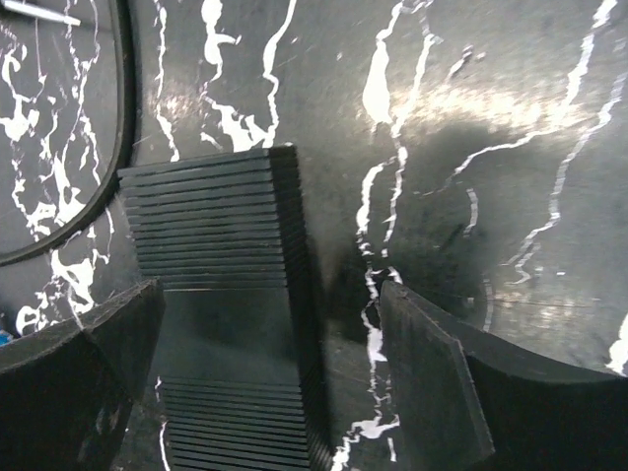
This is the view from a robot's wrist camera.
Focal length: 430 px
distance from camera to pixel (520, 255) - 15.5 cm.
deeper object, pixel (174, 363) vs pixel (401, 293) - Pixel (174, 363).
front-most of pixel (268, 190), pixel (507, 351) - Pixel (507, 351).
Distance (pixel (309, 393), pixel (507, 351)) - 10.1 cm.
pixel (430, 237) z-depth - 16.3 cm.
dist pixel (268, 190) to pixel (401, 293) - 5.7 cm.
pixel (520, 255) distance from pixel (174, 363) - 14.1 cm.
